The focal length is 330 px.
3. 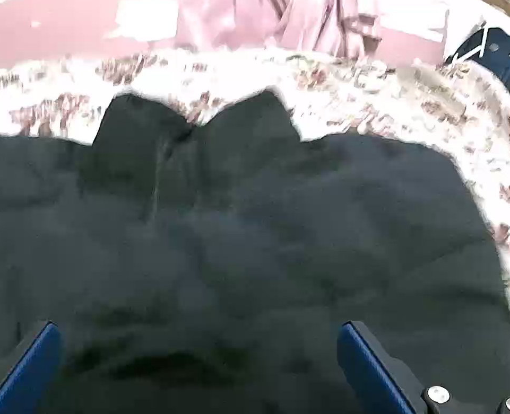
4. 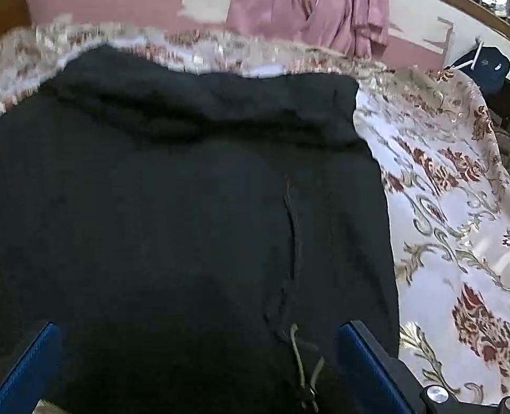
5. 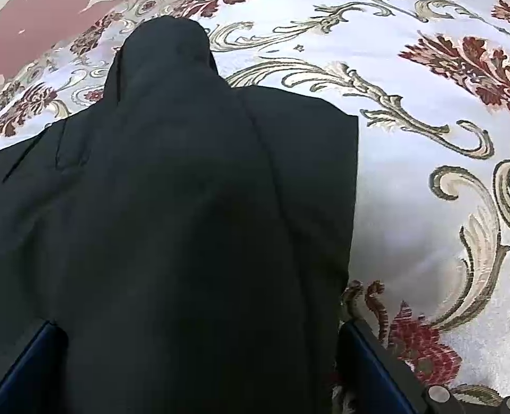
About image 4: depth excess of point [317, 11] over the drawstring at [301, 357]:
0.967 m
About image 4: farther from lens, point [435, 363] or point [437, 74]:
point [437, 74]
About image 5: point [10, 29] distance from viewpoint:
0.908 m
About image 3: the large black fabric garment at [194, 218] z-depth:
0.253 m
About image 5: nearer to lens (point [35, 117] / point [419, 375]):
point [419, 375]
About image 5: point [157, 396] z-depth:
0.069 m
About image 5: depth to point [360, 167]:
0.142 m
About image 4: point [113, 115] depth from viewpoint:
0.378 m
